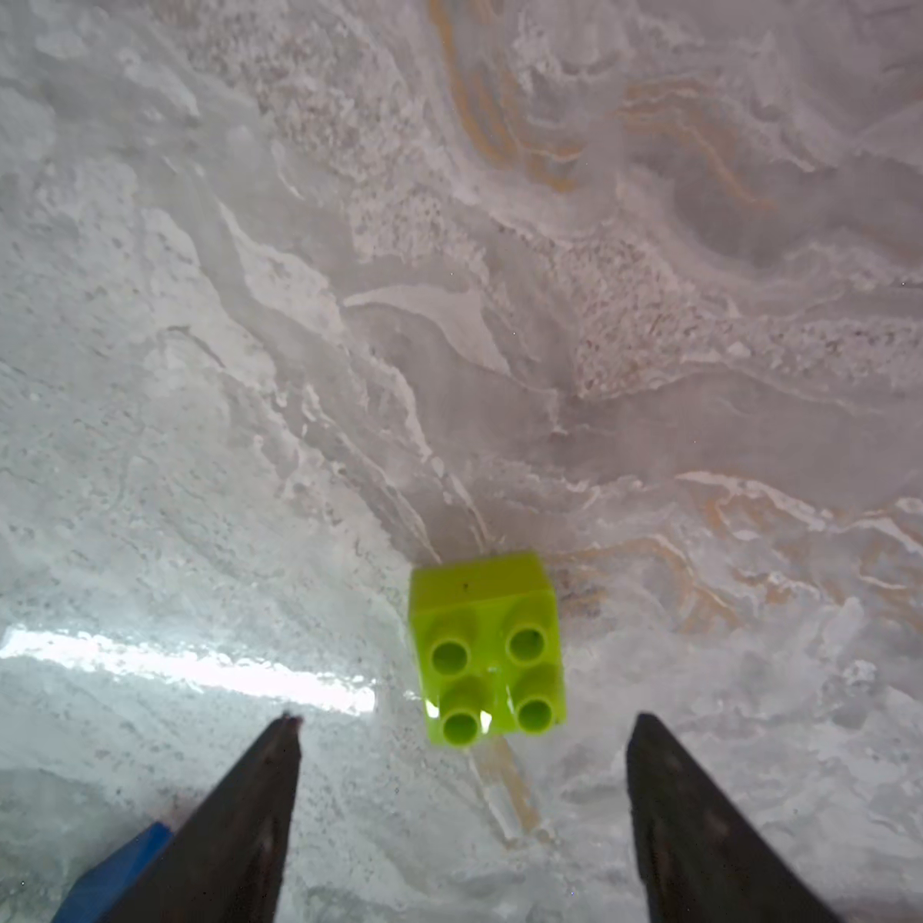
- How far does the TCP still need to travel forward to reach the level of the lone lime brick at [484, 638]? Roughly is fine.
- The forward offset of the lone lime brick at [484, 638] from the gripper's fingertips along the tool axis is 2 cm.
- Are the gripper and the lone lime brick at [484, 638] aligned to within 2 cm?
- Yep
